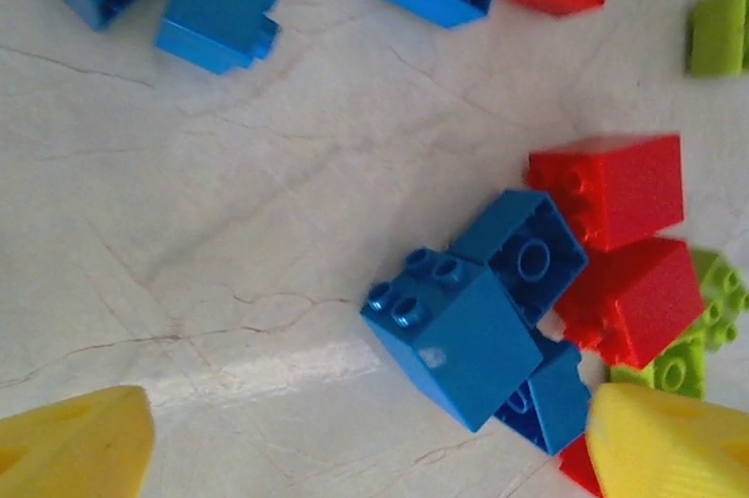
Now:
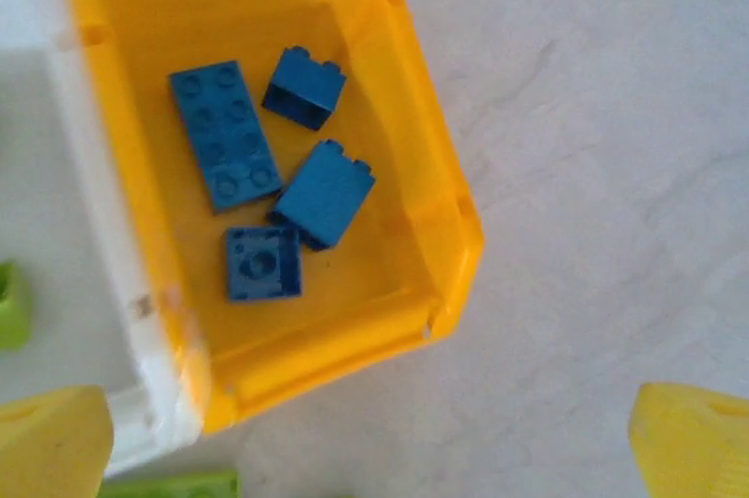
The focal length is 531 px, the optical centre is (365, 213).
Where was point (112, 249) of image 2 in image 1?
out of view
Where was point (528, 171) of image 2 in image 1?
out of view
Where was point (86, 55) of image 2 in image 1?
out of view
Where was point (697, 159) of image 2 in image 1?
out of view
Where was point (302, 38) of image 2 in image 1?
out of view
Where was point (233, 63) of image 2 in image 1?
out of view
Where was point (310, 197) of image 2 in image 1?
out of view
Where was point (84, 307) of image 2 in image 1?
out of view
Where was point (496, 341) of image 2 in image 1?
out of view
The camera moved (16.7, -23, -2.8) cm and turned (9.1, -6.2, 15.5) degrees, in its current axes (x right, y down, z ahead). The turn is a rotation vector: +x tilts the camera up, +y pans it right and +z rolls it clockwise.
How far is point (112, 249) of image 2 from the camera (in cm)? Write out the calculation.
Same point in image 1: out of view, so can't triangulate
Depth ≈ 16.4 cm
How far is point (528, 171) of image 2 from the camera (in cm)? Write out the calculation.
Same point in image 1: out of view, so can't triangulate
Depth ≈ 31.3 cm
